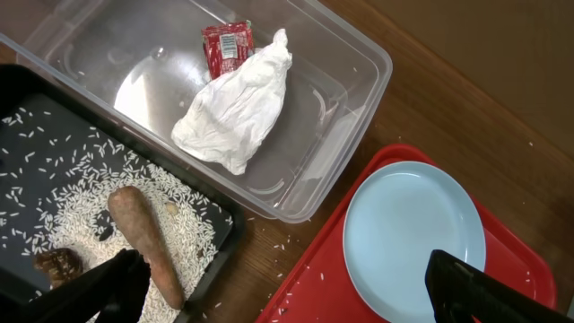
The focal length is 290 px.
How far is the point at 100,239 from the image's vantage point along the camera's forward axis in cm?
27.9

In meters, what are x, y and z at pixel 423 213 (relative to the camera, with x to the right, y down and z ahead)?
(0.169, 0.062, 0.359)

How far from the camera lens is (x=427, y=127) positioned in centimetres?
39.3

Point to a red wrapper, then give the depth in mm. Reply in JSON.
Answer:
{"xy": [226, 45], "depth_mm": 317}

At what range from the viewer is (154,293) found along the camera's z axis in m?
0.280

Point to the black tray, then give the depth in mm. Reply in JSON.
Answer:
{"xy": [27, 100], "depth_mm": 290}

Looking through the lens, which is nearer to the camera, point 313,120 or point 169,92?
point 169,92

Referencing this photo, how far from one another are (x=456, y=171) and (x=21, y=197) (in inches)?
19.40

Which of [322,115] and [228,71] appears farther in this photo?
[322,115]

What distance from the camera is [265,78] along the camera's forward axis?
296mm

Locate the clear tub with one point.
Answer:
(359,108)

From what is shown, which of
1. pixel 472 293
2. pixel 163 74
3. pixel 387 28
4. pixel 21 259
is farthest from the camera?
pixel 387 28

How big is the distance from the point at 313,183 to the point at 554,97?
45.8cm

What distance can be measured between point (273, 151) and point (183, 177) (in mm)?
102

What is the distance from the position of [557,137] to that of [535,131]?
4.0 cm

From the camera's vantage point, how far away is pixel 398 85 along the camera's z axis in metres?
0.396

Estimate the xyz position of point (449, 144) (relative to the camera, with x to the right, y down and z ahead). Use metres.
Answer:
(0.222, -0.026, 0.396)

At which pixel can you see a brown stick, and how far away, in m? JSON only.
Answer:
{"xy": [144, 237], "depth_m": 0.266}

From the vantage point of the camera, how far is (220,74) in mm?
312

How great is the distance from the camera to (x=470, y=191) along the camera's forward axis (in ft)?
1.272

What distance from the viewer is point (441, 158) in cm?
38.8
